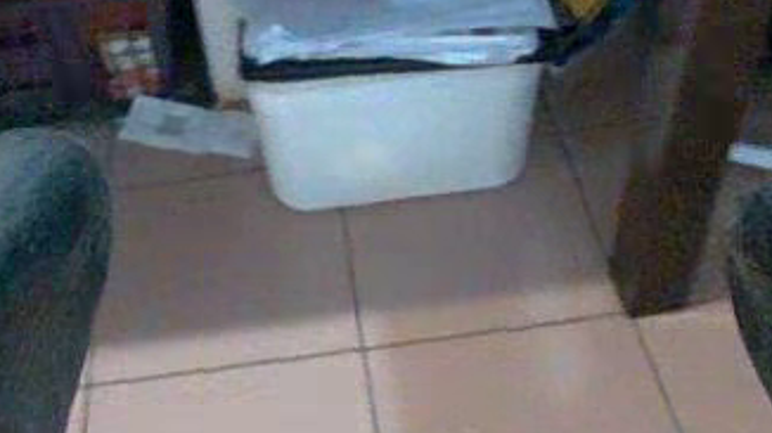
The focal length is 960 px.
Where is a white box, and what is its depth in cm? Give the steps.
Position in the image: (346, 140)
Edges: (264, 145), (529, 130)
Size in the image = √((529 − 264)² + (145 − 130)²) = 265 px
Real size ≈ 27.8 cm
Distance = focal length × real size / size in the image = 960 × 27.8 / 265 = 100.7 cm
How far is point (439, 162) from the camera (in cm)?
103.1
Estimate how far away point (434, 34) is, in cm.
91.3
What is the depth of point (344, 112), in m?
0.964
